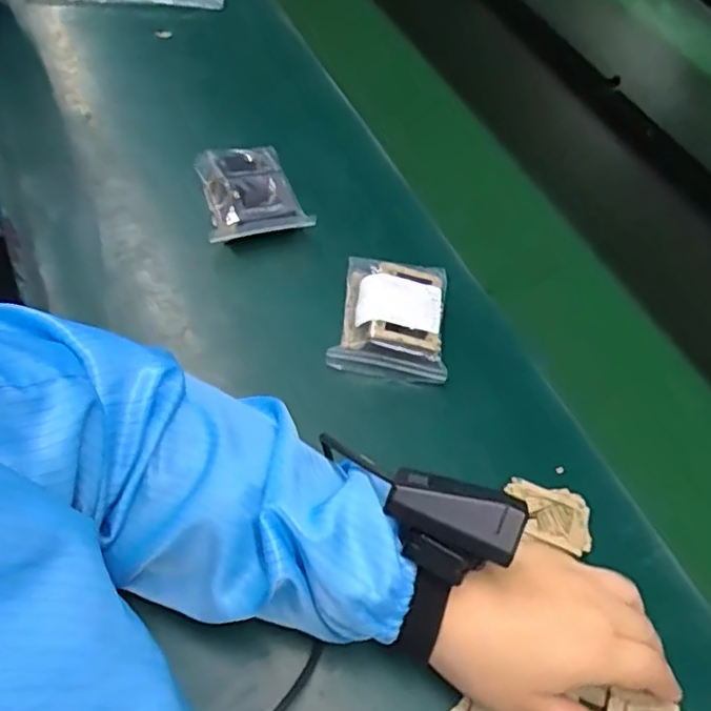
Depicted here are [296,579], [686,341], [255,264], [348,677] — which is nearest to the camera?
[296,579]

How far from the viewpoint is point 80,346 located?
1.109 ft

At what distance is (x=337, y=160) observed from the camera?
1.975ft

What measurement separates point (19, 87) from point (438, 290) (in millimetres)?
836

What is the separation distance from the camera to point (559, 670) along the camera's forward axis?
1.076ft

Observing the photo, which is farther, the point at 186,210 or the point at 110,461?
the point at 186,210

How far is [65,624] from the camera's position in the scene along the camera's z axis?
225mm

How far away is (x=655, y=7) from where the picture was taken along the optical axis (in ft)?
3.49

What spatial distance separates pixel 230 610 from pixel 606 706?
0.22 meters

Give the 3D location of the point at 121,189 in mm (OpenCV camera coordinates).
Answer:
(-230, -163, 642)

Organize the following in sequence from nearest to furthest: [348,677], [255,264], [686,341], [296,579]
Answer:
1. [296,579]
2. [348,677]
3. [255,264]
4. [686,341]

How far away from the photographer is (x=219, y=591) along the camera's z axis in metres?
0.35

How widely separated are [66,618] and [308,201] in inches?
16.72

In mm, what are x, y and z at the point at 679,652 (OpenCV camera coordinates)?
(198, 181, 398)

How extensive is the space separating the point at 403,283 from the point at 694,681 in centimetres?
32.9

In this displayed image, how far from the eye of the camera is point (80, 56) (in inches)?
33.31

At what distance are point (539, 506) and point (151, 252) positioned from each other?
0.38 m

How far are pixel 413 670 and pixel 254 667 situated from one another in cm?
9.4

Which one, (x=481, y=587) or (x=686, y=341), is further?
(x=686, y=341)

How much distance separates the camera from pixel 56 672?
21.7 cm

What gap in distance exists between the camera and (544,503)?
17.56 inches

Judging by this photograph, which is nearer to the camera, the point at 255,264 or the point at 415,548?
the point at 415,548

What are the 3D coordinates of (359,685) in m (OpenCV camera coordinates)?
(0.002, 0.193, 0.383)
